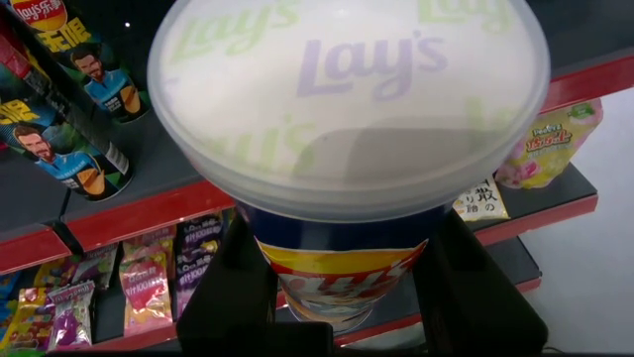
**Question:** Please tell me the depth of point (x=143, y=136) as seen from the camera. Give it in cm. Just the number.
**Answer:** 42.2

**Question:** Please tell me the depth of point (x=150, y=270) as seen from the camera. Give it in cm. Just the number.
**Answer:** 73.9

**Question:** How far into the scene is point (x=108, y=31), counting from the camera (cm)? Just the number.
**Answer:** 49.2

**Question:** what depth is point (x=126, y=234) at
Give it in cm. Just the number.
**Answer:** 37.3

**Question:** Please report the distance between the lens and point (x=53, y=24). Give it in cm. Just the number.
**Answer:** 34.1

**Question:** What is the depth value of point (x=581, y=94) (cm)? Just the number.
**Answer:** 36.5

**Question:** What's the z-distance of point (x=555, y=30) from the camera (cm)? Just the number.
**Answer:** 39.6

